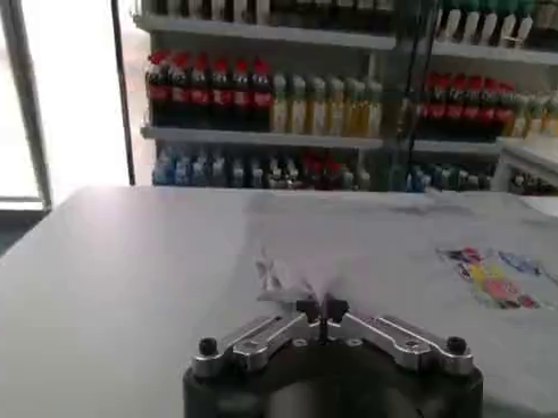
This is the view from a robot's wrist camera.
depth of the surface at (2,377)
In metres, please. 0.30
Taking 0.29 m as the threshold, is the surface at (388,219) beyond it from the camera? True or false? True
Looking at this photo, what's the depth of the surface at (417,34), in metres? 1.20
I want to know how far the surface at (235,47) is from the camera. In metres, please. 1.57
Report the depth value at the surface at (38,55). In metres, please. 1.81
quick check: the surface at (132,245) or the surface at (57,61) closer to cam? surface at (132,245)
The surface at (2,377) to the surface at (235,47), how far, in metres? 1.51
